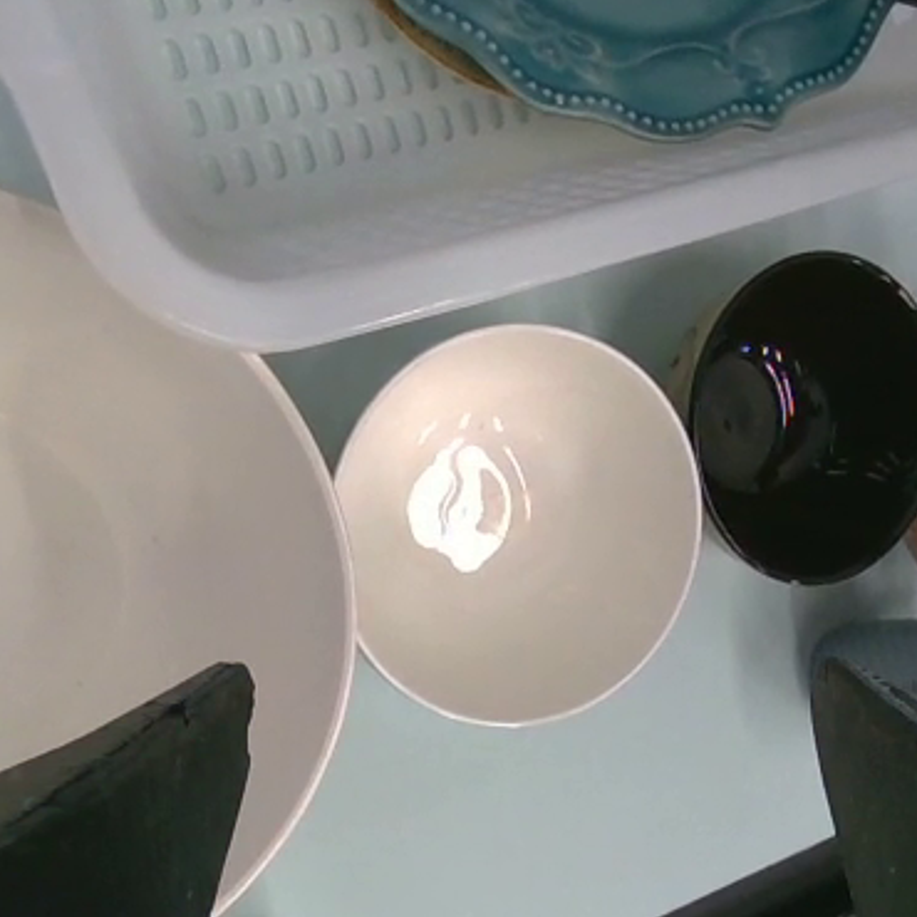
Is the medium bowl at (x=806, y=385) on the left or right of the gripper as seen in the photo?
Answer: Right
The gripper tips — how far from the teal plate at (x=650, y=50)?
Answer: 24.2 centimeters
